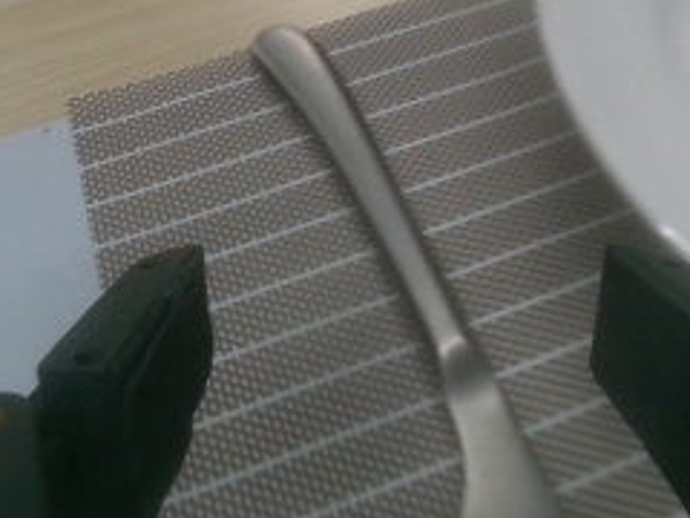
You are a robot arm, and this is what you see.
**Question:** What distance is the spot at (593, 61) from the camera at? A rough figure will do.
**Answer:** Around 13 cm.

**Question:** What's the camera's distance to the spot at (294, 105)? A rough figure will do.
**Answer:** Close to 17 cm.

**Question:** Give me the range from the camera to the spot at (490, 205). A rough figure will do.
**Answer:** Depth: 15 cm.

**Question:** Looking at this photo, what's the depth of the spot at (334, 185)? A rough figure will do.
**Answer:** 16 cm or so.

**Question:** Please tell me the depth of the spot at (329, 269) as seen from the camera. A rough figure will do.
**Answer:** Around 15 cm.

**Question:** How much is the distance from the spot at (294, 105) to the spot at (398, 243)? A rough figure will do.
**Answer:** 5 cm or so.

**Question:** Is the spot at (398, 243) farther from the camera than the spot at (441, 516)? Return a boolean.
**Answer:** True

